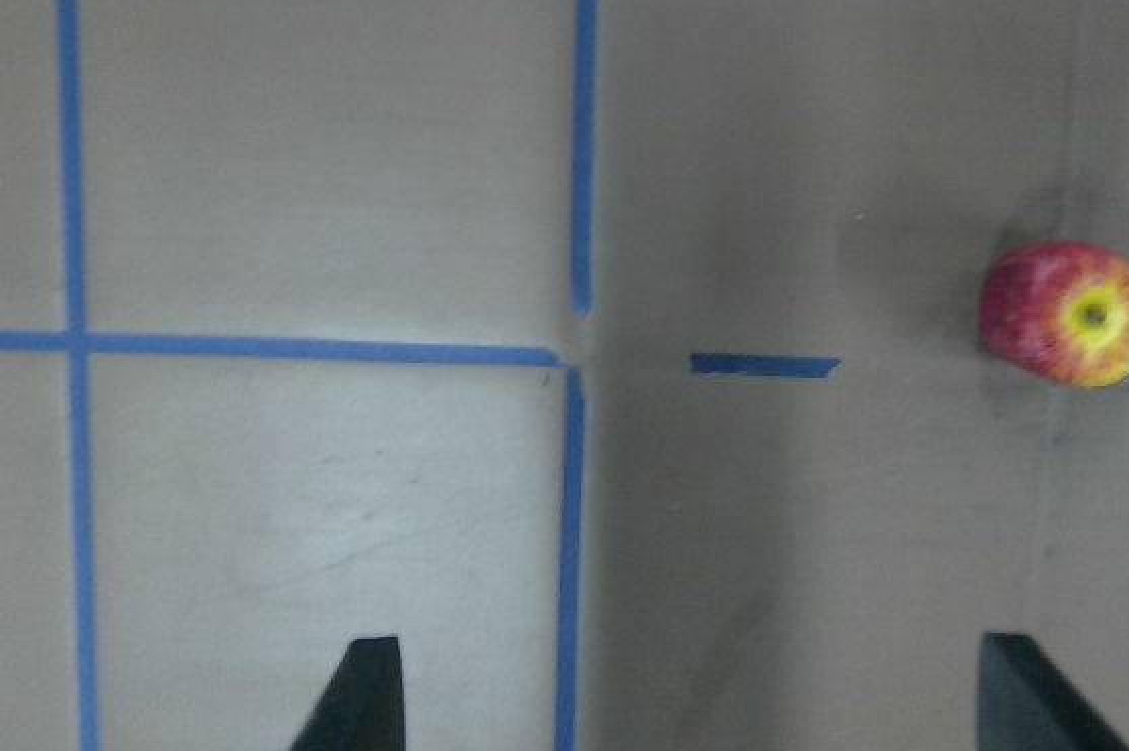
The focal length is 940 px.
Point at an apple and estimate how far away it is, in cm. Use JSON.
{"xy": [1067, 309], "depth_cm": 40.6}
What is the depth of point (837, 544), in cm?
47.6
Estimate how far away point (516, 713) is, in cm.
48.0
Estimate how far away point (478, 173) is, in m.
0.449
